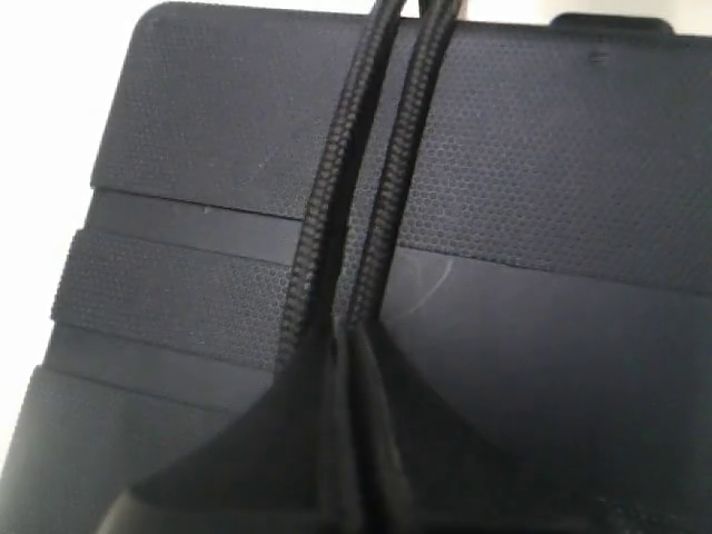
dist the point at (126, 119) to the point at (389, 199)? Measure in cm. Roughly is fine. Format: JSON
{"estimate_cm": 7}
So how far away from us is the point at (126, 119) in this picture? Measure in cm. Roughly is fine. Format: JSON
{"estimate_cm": 14}
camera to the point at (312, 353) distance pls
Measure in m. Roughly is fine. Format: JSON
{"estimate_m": 0.10}
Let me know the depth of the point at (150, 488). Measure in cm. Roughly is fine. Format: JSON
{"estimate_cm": 6}
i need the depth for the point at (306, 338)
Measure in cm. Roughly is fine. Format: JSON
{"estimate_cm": 11}
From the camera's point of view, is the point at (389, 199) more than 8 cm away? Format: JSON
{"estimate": true}
